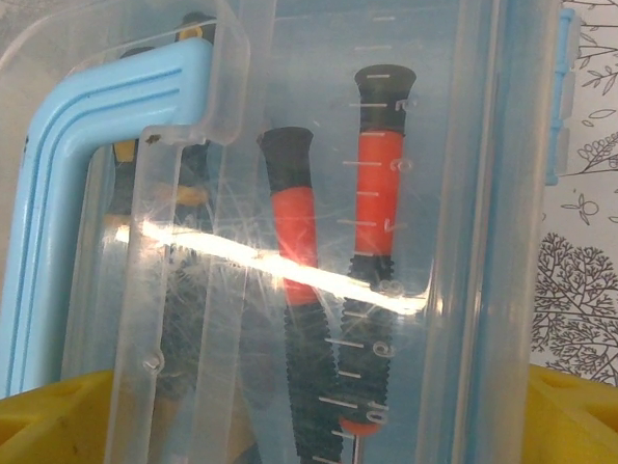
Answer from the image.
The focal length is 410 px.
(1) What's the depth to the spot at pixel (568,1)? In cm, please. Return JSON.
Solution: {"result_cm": 17.5}
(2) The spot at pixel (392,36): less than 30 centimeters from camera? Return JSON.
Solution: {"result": true}
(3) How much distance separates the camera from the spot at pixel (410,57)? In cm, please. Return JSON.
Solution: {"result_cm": 11.8}
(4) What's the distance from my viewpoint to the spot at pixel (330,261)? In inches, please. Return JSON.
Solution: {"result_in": 4.1}
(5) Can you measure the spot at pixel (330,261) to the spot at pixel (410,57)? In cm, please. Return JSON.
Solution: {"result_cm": 6.5}
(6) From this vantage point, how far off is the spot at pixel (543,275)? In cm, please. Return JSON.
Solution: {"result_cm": 17.2}
